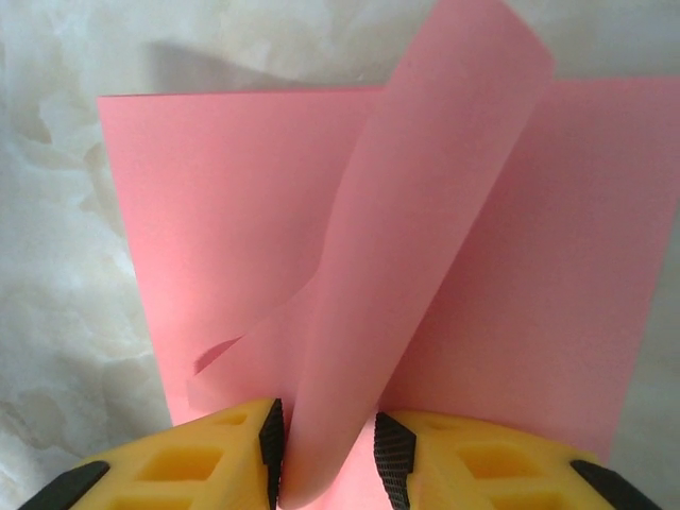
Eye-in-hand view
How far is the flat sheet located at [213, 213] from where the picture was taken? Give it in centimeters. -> about 8.4 cm
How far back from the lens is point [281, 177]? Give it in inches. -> about 3.0 in
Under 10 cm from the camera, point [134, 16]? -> yes
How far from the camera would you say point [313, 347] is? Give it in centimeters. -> about 7.3 cm
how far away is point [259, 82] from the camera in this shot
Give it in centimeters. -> about 7.2 cm
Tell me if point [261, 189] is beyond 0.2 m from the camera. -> no
